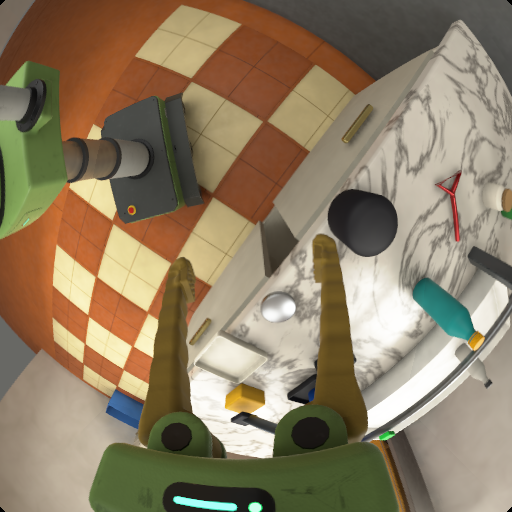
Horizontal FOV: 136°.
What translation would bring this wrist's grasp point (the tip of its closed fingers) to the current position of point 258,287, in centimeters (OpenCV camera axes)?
(1.0, 7.8, 37.3)

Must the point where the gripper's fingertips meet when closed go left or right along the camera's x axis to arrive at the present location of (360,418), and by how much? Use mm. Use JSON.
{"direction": "right", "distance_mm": 30}

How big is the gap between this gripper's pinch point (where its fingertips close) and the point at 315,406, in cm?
13.4

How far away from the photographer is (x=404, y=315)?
17.19 inches

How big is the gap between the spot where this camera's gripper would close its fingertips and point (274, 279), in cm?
24.4

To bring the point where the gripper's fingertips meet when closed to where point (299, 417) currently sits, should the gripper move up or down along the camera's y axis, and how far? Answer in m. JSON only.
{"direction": "down", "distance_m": 0.039}

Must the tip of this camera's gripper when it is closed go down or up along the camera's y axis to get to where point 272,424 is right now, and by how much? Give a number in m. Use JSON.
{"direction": "down", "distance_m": 0.381}

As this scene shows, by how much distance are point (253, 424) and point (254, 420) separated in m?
0.012

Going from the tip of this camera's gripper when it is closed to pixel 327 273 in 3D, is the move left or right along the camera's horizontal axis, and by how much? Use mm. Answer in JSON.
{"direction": "right", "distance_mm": 43}

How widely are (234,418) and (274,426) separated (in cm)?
12.1

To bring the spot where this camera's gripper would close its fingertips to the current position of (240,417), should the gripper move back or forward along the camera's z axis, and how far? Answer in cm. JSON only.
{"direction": "forward", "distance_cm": 25.9}

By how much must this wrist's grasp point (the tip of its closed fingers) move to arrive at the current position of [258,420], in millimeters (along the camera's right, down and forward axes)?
(9, 391, 240)

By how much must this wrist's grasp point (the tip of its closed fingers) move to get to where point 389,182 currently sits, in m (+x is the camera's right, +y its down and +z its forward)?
(0.245, -0.135, 0.150)

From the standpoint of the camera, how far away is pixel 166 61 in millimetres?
822

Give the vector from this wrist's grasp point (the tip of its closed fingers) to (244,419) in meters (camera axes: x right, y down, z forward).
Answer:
(-0.026, 0.408, 0.261)

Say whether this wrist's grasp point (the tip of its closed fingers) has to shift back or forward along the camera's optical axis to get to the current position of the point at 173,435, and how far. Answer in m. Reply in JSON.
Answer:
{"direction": "back", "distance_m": 0.132}

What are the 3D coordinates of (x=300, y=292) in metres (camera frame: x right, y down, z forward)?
(0.085, 0.070, 0.403)

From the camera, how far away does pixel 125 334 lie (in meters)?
1.543

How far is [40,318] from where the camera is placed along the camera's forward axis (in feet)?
5.138
